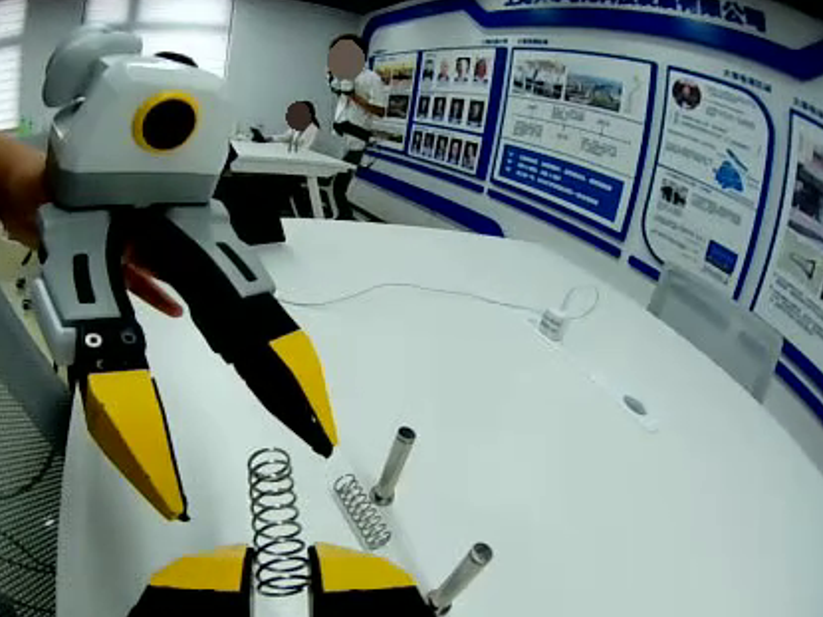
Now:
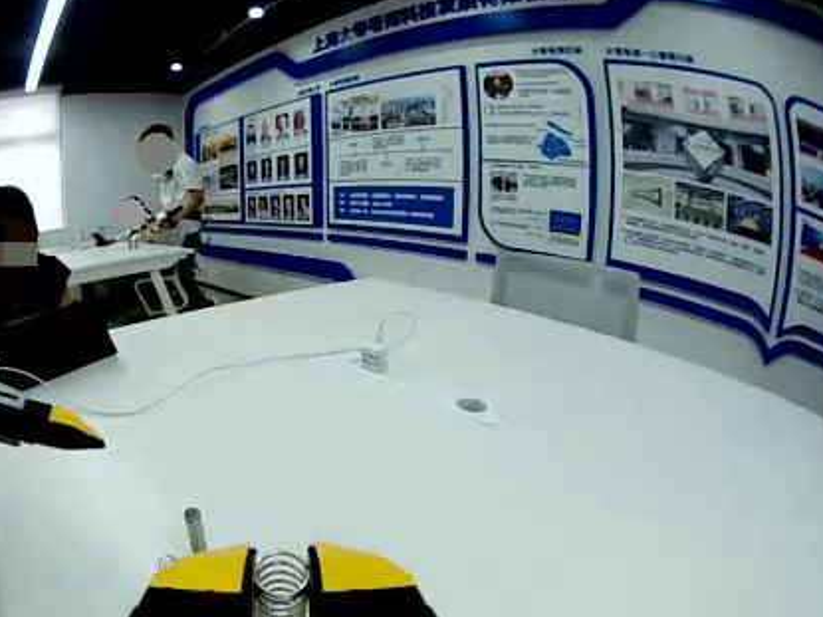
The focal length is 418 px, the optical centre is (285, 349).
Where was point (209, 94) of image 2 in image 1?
[390, 20]
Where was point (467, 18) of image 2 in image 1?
[665, 16]
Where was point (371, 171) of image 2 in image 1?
[545, 139]
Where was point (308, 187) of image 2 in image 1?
[478, 136]
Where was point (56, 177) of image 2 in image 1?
[220, 68]
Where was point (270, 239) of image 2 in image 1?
[429, 177]
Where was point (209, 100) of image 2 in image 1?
[389, 26]
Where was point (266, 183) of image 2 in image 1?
[436, 121]
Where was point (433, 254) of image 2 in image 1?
[588, 242]
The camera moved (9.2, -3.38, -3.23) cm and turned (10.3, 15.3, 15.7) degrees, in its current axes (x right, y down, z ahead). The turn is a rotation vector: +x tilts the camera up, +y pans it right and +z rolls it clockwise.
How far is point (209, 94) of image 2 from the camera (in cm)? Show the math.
In image 1: (390, 20)
Lens distortion: too large to triangulate
Estimated depth ≈ 394.3 cm
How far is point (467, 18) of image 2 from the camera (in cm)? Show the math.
In image 1: (665, 16)
Lens distortion: too large to triangulate
Estimated depth ≈ 167.6 cm
